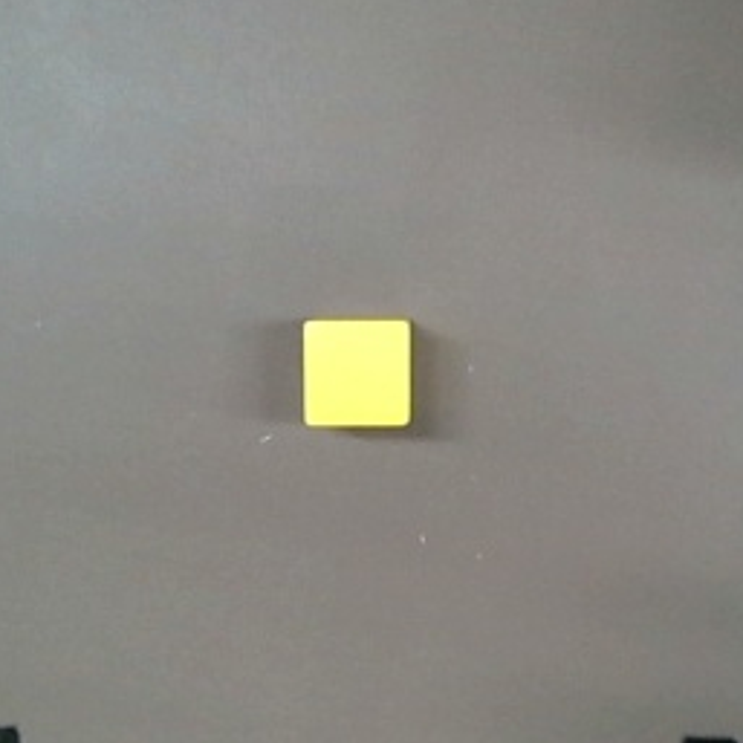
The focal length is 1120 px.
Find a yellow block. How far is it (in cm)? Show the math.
Pixel: (354, 354)
Edges: (357, 319), (357, 426)
Size in the image = 426 - 319 = 107 px
Real size ~ 5.0 cm
Distance = focal length * real size / size in the image = 1120 * 5.0 / 107 = 52.3 cm
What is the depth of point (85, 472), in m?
0.572
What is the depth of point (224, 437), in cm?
57.2
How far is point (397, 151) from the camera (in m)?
0.562
